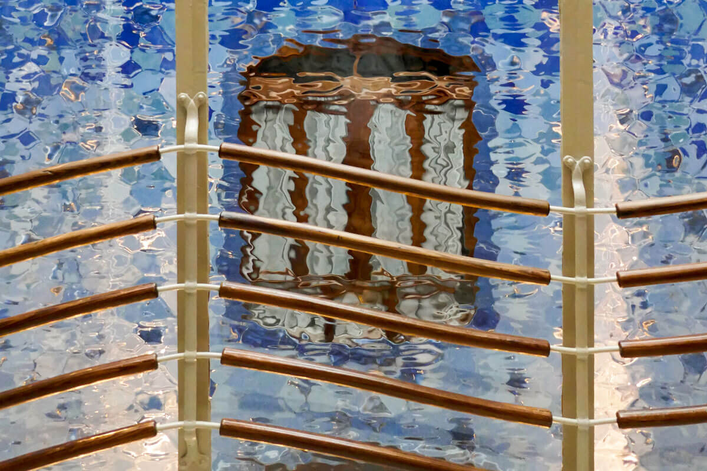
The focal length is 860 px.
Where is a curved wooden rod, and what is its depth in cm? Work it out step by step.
Location: (385, 248)
Edges: (221, 218), (549, 279)
Apparent size = √((549 − 221)² + (279 − 218)²) = 334 px
True size ≈ 72.0 cm
Distance from the camera = focal length × true size ÷ apparent size = 860 × 72.0 ÷ 334 = 185.4 cm
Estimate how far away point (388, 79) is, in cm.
201.5
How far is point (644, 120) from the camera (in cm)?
200.7
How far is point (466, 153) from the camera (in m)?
1.997
